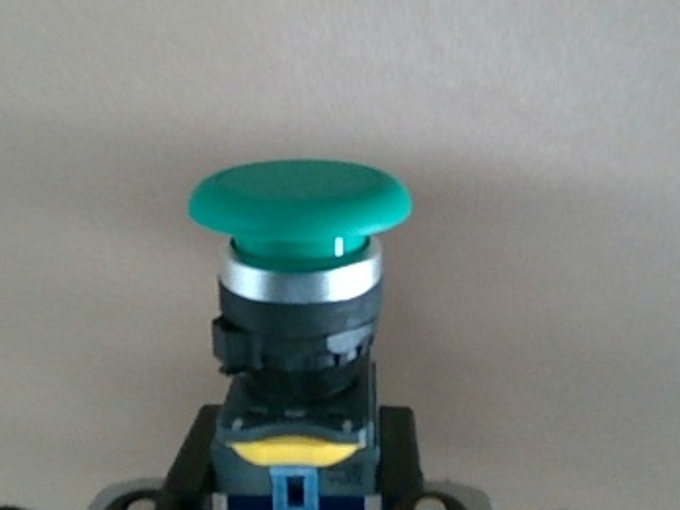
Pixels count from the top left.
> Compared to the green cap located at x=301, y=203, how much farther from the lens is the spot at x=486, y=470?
12.6 cm
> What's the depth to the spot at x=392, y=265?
24.5 cm
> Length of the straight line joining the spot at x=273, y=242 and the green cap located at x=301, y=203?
0.8 cm
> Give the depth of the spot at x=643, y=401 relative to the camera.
24.6 cm
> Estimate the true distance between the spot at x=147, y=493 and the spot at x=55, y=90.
16.0 cm
